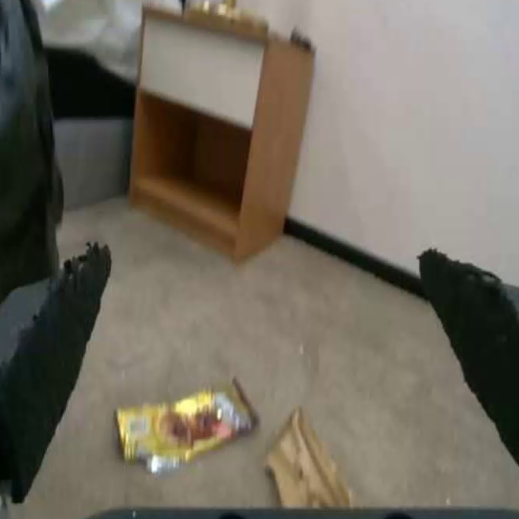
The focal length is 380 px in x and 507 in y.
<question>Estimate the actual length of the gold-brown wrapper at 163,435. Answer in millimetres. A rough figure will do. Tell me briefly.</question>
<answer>close to 200 millimetres</answer>
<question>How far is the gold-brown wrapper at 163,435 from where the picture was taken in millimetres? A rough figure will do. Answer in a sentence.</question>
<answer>That's 533 millimetres.</answer>
